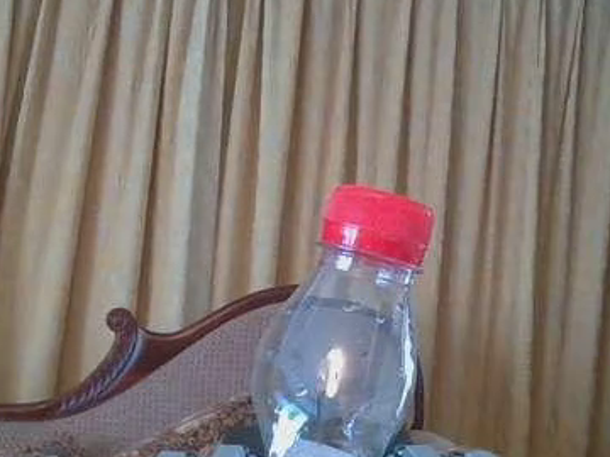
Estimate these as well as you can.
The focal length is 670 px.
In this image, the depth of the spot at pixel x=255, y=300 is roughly 1.724 m.
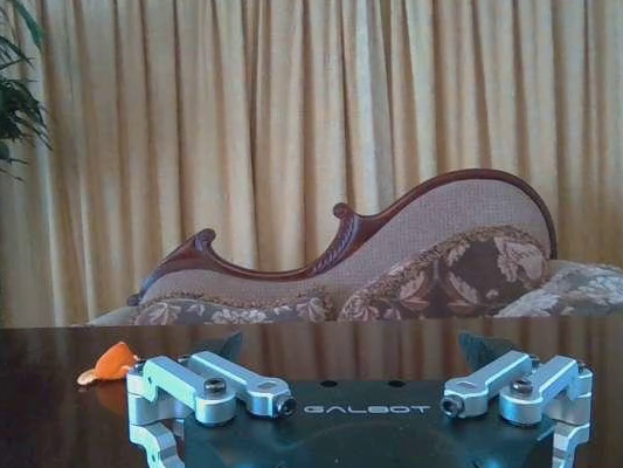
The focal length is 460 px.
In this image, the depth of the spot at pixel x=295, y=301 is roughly 1.653 m.
